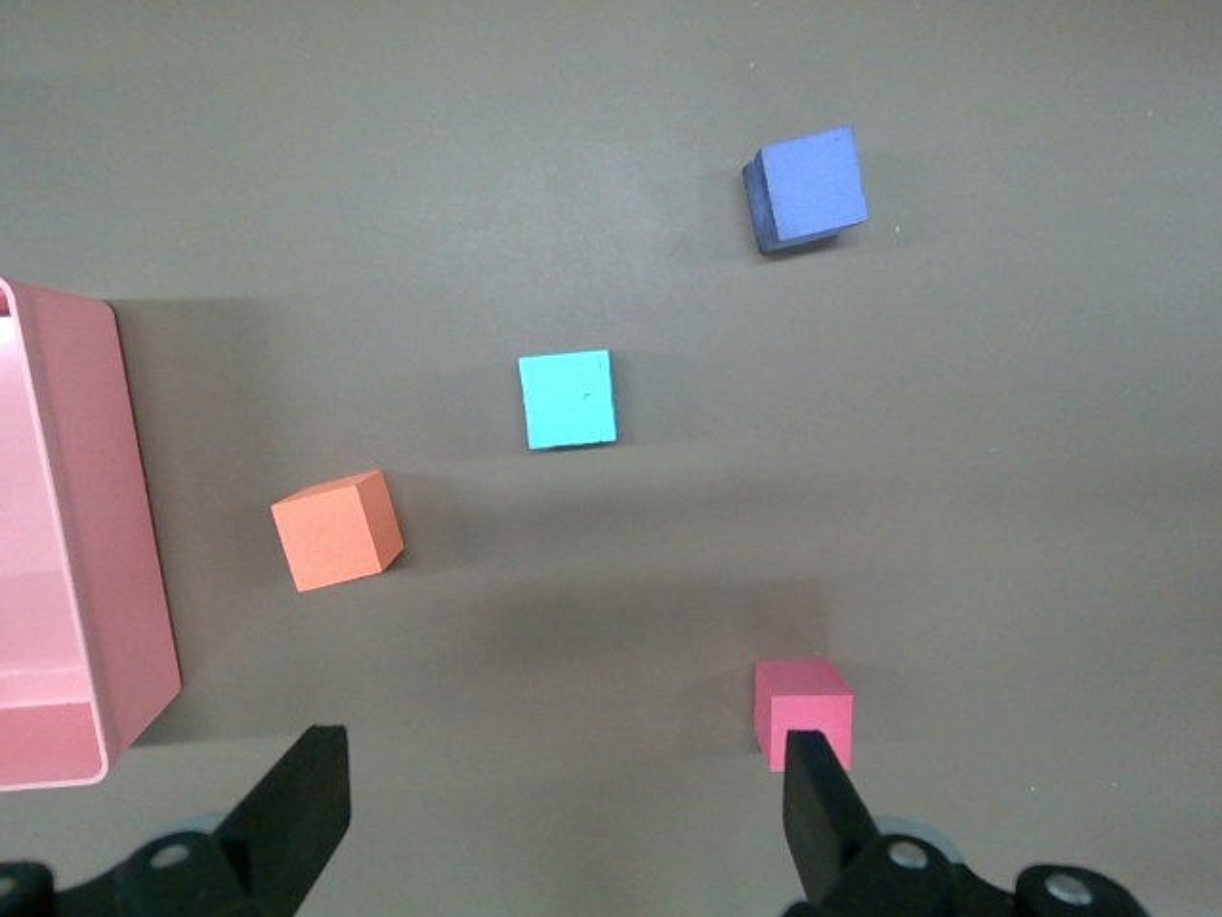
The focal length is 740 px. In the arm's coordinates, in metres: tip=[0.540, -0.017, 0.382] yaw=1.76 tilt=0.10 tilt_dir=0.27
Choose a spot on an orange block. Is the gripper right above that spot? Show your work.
Orange block: at (337, 526)
Spot straight below the gripper: (598, 450)
Offset right in the picture ≈ -0.174 m
Offset up in the picture ≈ -0.037 m
Picture right, in the arm's axes = (cos(yaw), sin(yaw)) = (cos(1.76), sin(1.76)) = (-0.188, 0.982)
Picture up, in the arm's axes = (-sin(yaw), cos(yaw)) = (-0.982, -0.188)
Move = offset right · picture right + offset up · picture up = -0.174 · (-0.188, 0.982) + (-0.037) · (-0.982, -0.188) = (0.069, -0.164) m
New position = tip + move = (0.540, -0.017) + (0.069, -0.164) = (0.609, -0.181) m
Length of the move = √(0.069² + (-0.164)²) = 0.178 m
Lined up (within 0.02 m)? 0.178 ≥ 0.02, so no
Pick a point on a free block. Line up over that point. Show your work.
Free block: at (804, 182)
Spot straight below the gripper: (598, 450)
Offset right in the picture ≈ 0.133 m
Offset up in the picture ≈ 0.177 m
Picture right, in the arm's axes = (cos(yaw), sin(yaw)) = (cos(1.76), sin(1.76)) = (-0.188, 0.982)
Picture up, in the arm's axes = (-sin(yaw), cos(yaw)) = (-0.982, -0.188)
Move = offset right · picture right + offset up · picture up = 0.133 · (-0.188, 0.982) + 0.177 · (-0.982, -0.188) = (-0.199, 0.097) m
New position = tip + move = (0.540, -0.017) + (-0.199, 0.097) = (0.341, 0.080) m
Length of the move = √((-0.199)² + 0.097²) = 0.221 m
Already lined up (within 0.02 m)? 0.221 ≥ 0.02, so no
